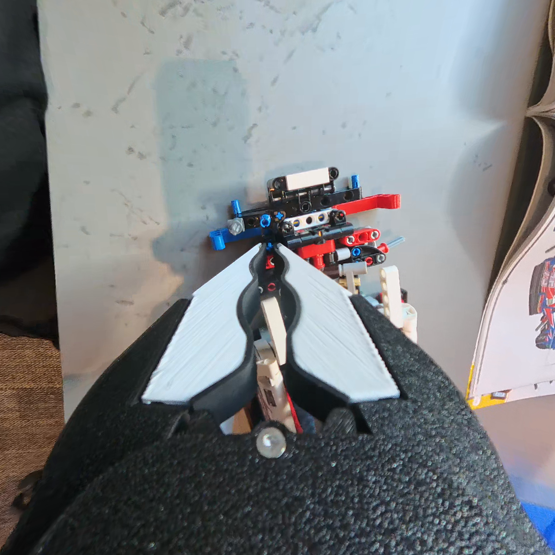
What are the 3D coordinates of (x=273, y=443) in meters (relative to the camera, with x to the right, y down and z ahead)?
(-0.001, 0.033, 0.053)

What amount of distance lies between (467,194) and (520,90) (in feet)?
0.246

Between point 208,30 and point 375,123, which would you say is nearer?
point 208,30

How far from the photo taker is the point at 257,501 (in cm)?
4.5

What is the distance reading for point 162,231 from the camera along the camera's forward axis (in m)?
0.160

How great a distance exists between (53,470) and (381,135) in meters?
0.211

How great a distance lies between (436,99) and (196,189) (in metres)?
0.168

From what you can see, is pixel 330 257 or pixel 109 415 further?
pixel 330 257

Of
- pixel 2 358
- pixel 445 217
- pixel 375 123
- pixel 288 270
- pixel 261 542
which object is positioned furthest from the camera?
pixel 2 358

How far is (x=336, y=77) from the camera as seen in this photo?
6.20 inches

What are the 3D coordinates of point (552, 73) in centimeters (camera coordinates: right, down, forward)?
(18.1, -13.5, 17.5)

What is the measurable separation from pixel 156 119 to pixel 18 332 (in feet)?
0.781

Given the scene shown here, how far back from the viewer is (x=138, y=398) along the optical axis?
6.3cm

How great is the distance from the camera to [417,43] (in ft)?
0.533

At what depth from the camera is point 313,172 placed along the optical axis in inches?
5.80

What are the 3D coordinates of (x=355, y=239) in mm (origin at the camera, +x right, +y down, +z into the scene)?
(46, -23, 159)

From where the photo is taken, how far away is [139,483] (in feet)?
0.151

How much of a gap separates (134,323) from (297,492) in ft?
0.523

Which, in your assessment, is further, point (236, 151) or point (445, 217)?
point (445, 217)

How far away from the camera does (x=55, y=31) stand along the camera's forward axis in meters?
0.123

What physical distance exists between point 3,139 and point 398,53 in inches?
8.87

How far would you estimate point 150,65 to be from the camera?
0.444ft

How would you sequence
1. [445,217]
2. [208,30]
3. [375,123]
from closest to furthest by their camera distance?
[208,30] → [375,123] → [445,217]
